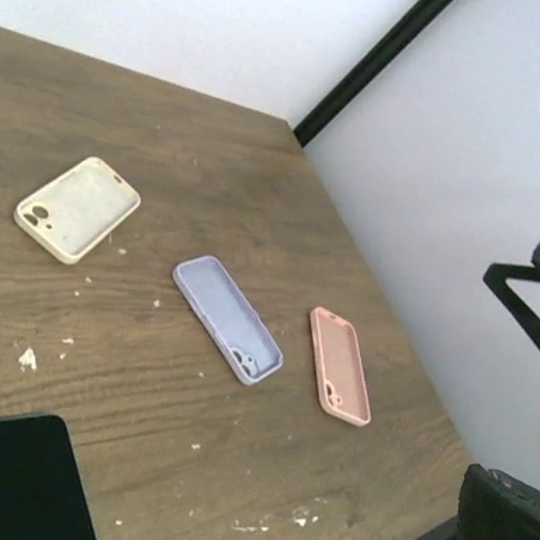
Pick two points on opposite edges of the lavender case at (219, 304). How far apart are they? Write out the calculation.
Physical span ≈ 15.4 cm
Edge pixels: (191, 261), (267, 375)
Apparent span = √((267 − 191)² + (375 − 261)²) = 137 px
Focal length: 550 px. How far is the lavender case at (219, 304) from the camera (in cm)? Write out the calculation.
Distance = focal length × physical span ÷ apparent span = 550 × 15.4 ÷ 137 = 61.8 cm
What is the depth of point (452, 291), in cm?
85.1
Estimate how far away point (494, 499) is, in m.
0.083
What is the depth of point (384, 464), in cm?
64.8
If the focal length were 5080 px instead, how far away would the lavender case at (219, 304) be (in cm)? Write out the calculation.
Distance = focal length × physical span ÷ apparent span = 5080 × 15.4 ÷ 137 = 571.0 cm
